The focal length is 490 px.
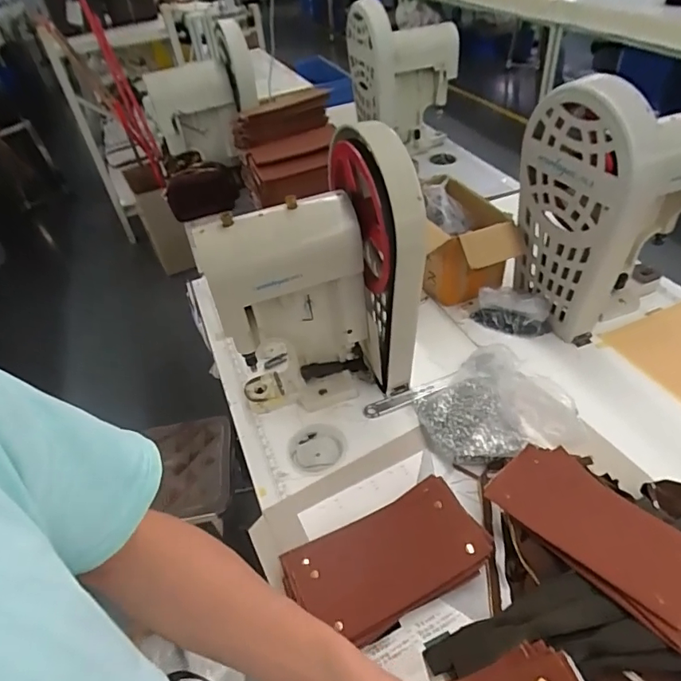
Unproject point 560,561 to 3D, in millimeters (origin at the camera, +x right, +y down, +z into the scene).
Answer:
(284, 285, 638)

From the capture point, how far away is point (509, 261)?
3.353 feet

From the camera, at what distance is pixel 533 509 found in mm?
675

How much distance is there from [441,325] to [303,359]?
33.3cm

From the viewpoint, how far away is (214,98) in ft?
4.454

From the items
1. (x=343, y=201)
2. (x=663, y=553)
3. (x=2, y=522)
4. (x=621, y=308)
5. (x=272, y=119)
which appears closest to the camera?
(x=2, y=522)

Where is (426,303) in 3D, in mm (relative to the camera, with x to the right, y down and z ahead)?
(194, -83, 1111)

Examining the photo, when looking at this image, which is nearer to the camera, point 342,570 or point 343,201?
point 342,570

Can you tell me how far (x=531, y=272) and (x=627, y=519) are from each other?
55.7 cm

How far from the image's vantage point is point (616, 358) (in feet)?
3.095

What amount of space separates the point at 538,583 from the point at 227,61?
4.927ft

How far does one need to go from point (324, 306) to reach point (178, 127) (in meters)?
0.861

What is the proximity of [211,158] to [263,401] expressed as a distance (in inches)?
37.07

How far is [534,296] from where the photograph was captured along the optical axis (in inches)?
40.52

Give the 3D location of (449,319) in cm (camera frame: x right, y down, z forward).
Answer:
(23.9, -4.5, 108.0)

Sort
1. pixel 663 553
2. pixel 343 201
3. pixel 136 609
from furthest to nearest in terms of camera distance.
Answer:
pixel 343 201, pixel 663 553, pixel 136 609

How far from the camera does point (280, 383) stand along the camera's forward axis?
3.098 feet

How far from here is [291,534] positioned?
78.1 cm

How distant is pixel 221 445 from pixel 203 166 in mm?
812

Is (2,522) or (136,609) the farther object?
(136,609)

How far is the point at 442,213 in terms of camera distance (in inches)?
41.81

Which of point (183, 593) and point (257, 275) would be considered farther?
point (257, 275)

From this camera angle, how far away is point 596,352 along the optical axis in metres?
0.963
